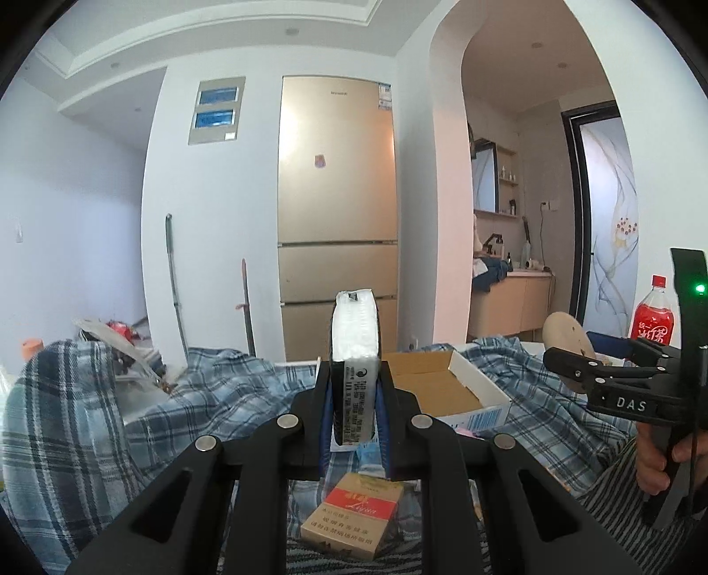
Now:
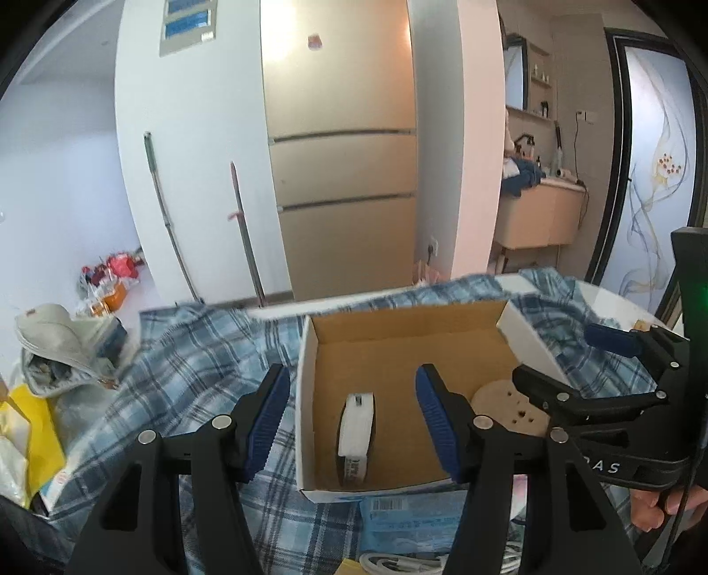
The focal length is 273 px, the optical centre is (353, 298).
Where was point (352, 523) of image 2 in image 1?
[351, 463]
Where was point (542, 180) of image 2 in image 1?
[509, 273]
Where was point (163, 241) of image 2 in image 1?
[170, 318]
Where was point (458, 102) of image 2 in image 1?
[433, 213]
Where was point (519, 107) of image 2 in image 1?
[490, 209]
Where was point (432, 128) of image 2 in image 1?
[412, 238]
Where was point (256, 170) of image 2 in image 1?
[261, 268]
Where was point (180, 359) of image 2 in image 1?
[225, 378]
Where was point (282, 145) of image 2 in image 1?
[289, 249]
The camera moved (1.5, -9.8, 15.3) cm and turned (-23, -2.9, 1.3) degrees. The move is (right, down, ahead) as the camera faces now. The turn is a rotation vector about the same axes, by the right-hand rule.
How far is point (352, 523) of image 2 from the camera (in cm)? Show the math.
Same point in image 1: (351, 463)
Lens distortion: too large to triangulate
Estimated depth: about 14.6 cm
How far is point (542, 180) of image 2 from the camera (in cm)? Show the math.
Same point in image 1: (509, 273)
Lens distortion: too large to triangulate
Estimated depth: about 106.6 cm
